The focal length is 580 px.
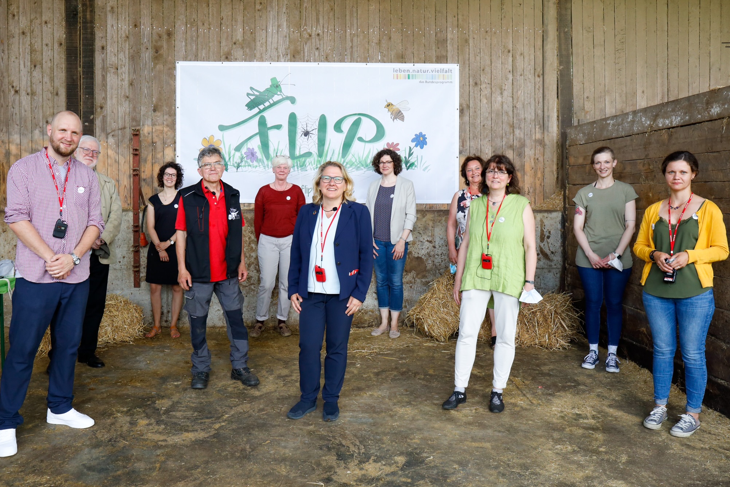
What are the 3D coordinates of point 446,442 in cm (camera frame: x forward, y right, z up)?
(296, 41, -101)

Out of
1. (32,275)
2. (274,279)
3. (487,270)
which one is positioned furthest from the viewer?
(274,279)

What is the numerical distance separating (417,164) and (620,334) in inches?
95.3

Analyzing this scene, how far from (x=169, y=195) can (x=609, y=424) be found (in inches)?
152

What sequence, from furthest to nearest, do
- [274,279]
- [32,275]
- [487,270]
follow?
[274,279]
[487,270]
[32,275]

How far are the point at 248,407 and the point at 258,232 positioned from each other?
2048 millimetres

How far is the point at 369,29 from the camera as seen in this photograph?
5805mm

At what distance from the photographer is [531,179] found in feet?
19.6

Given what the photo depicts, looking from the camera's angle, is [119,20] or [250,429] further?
[119,20]

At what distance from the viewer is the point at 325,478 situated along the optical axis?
2.54 metres

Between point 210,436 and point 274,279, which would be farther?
point 274,279

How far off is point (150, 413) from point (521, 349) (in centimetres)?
298

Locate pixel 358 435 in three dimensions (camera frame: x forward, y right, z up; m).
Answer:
(3.03, -0.04, -1.00)

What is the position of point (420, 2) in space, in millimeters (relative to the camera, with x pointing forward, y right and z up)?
(5840, 548, 2383)

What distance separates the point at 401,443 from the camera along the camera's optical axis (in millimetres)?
2947

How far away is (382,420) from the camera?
3.26 metres

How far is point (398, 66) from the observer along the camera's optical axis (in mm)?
5796

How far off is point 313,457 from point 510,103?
4.36m

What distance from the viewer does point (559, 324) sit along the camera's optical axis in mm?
5046

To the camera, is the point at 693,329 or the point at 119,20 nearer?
the point at 693,329

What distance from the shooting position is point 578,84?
6.01m

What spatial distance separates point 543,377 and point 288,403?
6.00 feet

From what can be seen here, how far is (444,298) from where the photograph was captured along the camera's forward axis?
529cm
